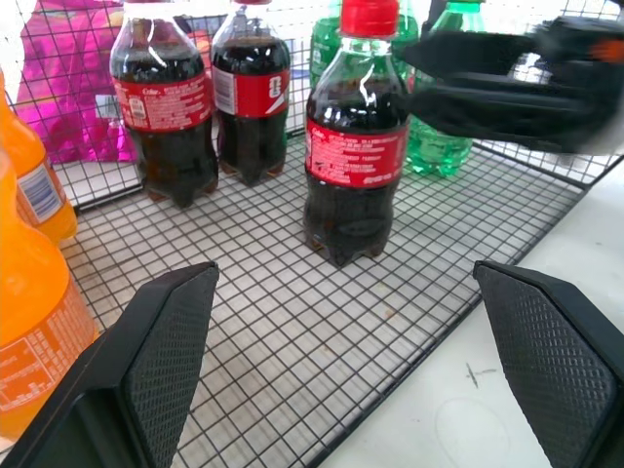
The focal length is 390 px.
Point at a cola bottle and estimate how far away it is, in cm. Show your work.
Location: (157, 65)
Edge pixels: (122, 112), (208, 89)
Span in the image = sqrt((208 - 122)^2 + (112 - 89)^2) = 89 px
Real span: about 5.9 cm
Distance = focal length * real span / span in the image = 390 * 5.9 / 89 = 25.9 cm
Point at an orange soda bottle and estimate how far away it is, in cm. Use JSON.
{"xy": [46, 322], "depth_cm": 14.5}
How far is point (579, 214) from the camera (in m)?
0.334
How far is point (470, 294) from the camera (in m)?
0.255
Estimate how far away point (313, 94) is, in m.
0.221
